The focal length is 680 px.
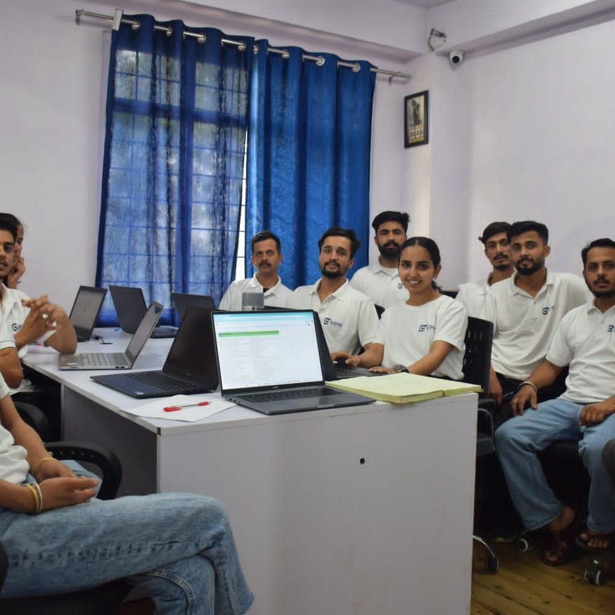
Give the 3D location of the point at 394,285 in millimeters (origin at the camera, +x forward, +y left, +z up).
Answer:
(4164, -530, 137)

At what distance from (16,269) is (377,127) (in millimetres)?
2932

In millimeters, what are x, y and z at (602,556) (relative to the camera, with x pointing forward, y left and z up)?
(2680, -1156, -975)

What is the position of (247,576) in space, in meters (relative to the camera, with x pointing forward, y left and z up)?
(1.73, 0.15, -0.68)

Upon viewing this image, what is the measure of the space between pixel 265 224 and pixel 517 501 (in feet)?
8.24

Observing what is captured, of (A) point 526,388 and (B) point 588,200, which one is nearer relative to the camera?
(A) point 526,388

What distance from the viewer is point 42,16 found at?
3973mm

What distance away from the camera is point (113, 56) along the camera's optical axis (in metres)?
4.04

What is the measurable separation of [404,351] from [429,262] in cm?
41

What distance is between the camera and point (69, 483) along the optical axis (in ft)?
4.58

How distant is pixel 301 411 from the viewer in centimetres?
180

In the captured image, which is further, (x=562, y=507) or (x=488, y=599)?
(x=562, y=507)

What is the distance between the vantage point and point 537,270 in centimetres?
356

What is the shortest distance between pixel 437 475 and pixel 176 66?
3.20 meters

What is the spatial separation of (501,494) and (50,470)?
7.02 feet

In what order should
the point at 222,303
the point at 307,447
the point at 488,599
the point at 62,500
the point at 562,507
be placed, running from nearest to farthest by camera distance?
the point at 62,500 → the point at 307,447 → the point at 488,599 → the point at 562,507 → the point at 222,303

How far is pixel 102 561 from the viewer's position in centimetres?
135

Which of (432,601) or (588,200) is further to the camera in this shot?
(588,200)

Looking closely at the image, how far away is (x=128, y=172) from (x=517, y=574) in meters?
3.03

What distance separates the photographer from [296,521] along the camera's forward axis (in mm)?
1802

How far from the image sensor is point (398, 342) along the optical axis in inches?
120

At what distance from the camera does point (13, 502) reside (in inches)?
53.1

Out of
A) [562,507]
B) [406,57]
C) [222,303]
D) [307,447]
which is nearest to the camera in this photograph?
[307,447]
